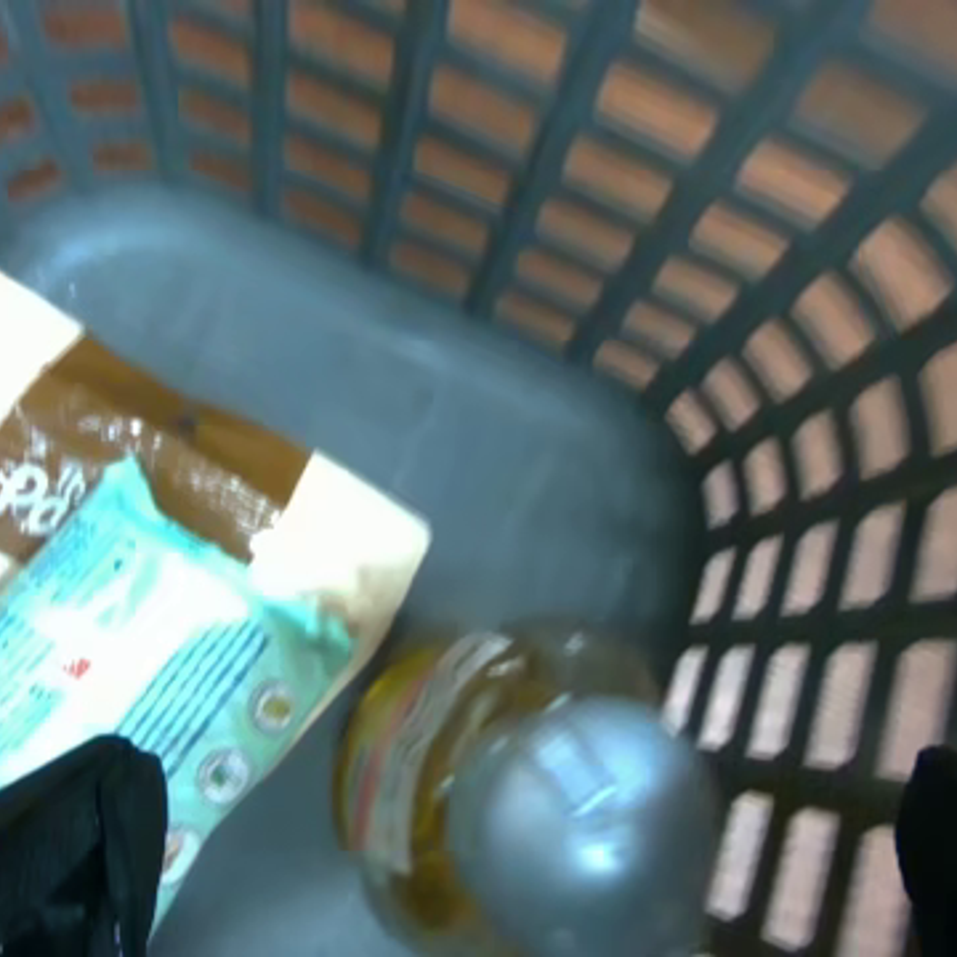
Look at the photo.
Question: The basket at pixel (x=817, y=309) is on the left or the right of the end effector?
Answer: Right.

Question: The pale green packet is on the left or the right of the end effector?
Answer: Left.

Question: How far in front of the end effector tip, along its axis, is the basket?
Answer: 13.7 cm.

Question: find the forward offset of the pale green packet from the fingertips along the tool axis
Answer: 9.5 cm.

